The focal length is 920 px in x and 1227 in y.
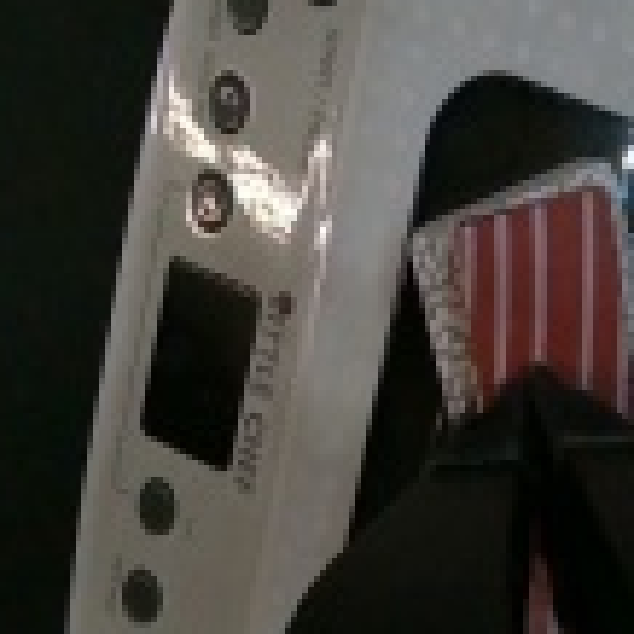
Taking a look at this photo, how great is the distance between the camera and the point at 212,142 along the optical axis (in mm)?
181

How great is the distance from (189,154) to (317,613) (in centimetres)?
10.9

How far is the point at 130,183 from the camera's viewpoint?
0.659ft

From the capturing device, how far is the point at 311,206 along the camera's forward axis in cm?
17.5

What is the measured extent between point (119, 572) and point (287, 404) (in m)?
0.045

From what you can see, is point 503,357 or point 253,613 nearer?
point 503,357

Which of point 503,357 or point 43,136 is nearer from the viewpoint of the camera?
point 503,357

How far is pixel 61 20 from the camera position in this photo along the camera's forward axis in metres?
0.201

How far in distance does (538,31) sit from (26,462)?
127 mm

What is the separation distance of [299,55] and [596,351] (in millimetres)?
69

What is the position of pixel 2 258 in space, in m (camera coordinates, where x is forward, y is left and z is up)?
(0.205, 0.065, 0.009)

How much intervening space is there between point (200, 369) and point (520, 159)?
2.72 inches

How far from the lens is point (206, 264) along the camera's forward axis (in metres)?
0.183

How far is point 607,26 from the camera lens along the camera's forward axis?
0.536 feet

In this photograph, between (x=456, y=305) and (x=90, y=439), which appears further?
(x=90, y=439)

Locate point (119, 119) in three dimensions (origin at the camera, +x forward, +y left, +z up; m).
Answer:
(0.201, 0.040, 0.031)

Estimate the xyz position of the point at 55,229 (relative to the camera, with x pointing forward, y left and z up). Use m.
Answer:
(0.204, 0.054, 0.014)

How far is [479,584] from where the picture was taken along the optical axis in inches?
3.44

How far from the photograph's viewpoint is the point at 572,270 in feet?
0.487

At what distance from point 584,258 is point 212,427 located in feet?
0.254

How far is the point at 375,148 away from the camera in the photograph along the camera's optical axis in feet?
0.559
